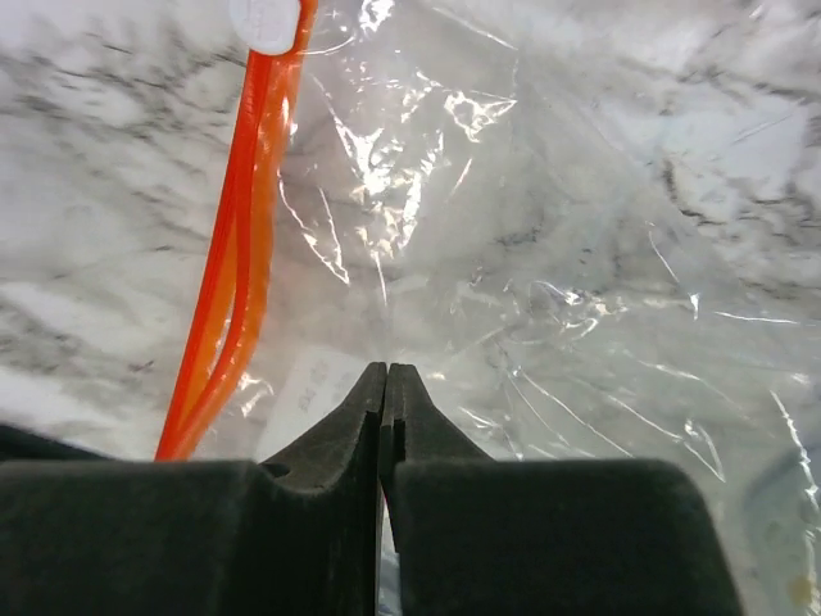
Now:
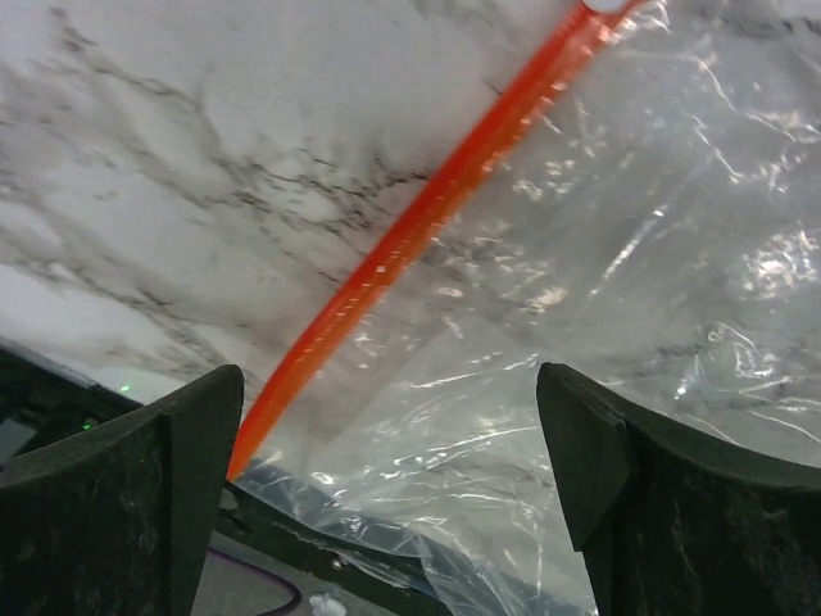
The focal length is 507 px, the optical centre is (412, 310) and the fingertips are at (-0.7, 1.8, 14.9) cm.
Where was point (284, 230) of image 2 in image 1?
[87, 142]
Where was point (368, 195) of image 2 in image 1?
[173, 87]
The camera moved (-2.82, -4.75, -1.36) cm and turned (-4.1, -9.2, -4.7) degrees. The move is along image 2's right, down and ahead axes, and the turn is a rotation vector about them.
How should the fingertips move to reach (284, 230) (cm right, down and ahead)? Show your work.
Match in image 1: (87, 142)
Lens distortion: small
With the camera's turn undone = (87, 142) rotated by (4.1, 9.2, 4.7) degrees = (200, 95)
Shift in y = 95 - 230 = -135 px
Pixels from centre = 95 - 310 = -215 px
Depth = (focal length · move down - pixels from centre · move ahead) / shift = (507 · (-4.75) - (-215) · (-1.36)) / (-135) = (-2408.25 - 292.4) / (-135) = -2700.65 / (-135) = 20.0 cm
Right of the camera = (x - centre x) · depth / focal length = (284 - 412) · 20.0 / 507 = -5.0 cm
Down from the camera = (y - centre y) · depth / focal length = (230 - 310) · 20.0 / 507 = -3.2 cm
From the fingertips = (right, down, depth) - fingertips = (-5.0, -3.2, 20.0) - (-0.7, 1.8, 14.9) = (-4.3, -5.0, 5.1) cm
Between the fingers? no
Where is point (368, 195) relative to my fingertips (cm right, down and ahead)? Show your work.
Match in image 1: (173, 87)
Lens distortion: small
With the camera's turn undone = (173, 87) rotated by (4.1, 9.2, 4.7) degrees = (279, 41)
Shift in y = 41 - 195 = -154 px
Pixels from centre = 41 - 310 = -269 px
Depth = (focal length · move down - pixels from centre · move ahead) / shift = (507 · (-4.75) - (-269) · (-1.36)) / (-154) = (-2408.25 - 365.84) / (-154) = -2774.09 / (-154) = 18.0 cm
Right of the camera = (x - centre x) · depth / focal length = (368 - 412) · 18.0 / 507 = -1.6 cm
Down from the camera = (y - centre y) · depth / focal length = (195 - 310) · 18.0 / 507 = -4.1 cm
From the fingertips = (right, down, depth) - fingertips = (-1.6, -4.1, 18.0) - (-0.7, 1.8, 14.9) = (-0.9, -5.9, 3.1) cm
Between the fingers? no
